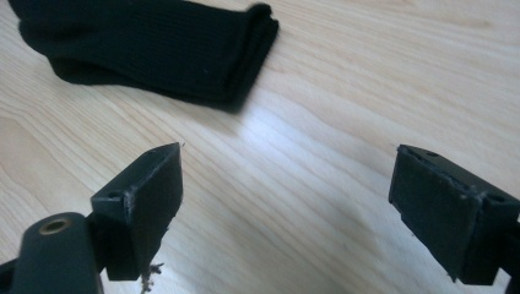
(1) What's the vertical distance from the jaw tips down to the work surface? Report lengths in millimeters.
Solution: 21mm
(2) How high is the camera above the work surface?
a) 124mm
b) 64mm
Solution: a)
